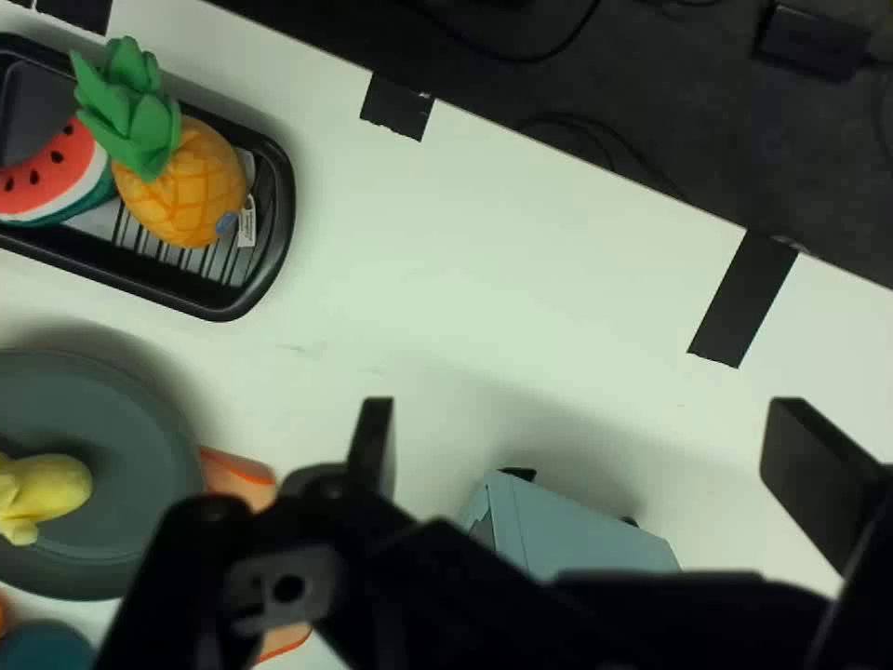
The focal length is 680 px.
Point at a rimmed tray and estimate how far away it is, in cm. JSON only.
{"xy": [34, 97], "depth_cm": 50.4}
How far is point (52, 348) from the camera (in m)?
0.540
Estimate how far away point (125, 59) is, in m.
0.385
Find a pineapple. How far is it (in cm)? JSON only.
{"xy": [187, 187], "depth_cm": 44.4}
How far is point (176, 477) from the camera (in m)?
0.613
